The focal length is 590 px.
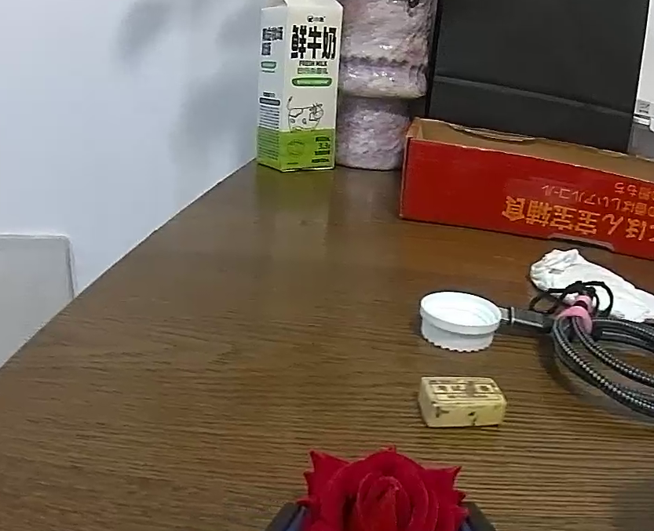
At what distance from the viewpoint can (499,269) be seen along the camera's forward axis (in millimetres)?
402

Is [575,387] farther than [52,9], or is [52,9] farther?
[52,9]

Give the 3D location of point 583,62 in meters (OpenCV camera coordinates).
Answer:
(0.299, -0.258, 0.634)

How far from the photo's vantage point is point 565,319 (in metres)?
0.284

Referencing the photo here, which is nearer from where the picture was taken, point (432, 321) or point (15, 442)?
point (15, 442)

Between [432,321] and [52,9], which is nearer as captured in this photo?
[432,321]

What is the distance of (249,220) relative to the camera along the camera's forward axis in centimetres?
47.9

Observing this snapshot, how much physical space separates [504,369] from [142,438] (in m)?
0.165

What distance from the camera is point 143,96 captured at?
0.836m

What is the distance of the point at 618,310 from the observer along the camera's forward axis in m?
0.317

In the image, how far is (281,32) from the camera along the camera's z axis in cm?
62.6

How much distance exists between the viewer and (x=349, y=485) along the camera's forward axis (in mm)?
133

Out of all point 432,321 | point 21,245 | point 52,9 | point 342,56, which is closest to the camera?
point 432,321

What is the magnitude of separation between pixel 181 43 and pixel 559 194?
23.35 inches

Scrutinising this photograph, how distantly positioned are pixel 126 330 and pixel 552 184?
1.156ft

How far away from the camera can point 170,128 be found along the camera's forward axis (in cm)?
84.8

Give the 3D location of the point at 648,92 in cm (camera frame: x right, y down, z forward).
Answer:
(45.1, -27.0, 73.5)

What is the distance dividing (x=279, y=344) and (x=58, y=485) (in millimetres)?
130

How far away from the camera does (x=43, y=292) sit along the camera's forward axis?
0.955m

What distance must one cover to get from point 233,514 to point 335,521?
5.7cm

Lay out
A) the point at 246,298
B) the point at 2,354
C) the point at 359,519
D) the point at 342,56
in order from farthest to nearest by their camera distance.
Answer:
1. the point at 2,354
2. the point at 342,56
3. the point at 246,298
4. the point at 359,519

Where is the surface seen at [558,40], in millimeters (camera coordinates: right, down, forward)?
(267, -283, 634)

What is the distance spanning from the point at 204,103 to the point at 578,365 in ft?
2.346
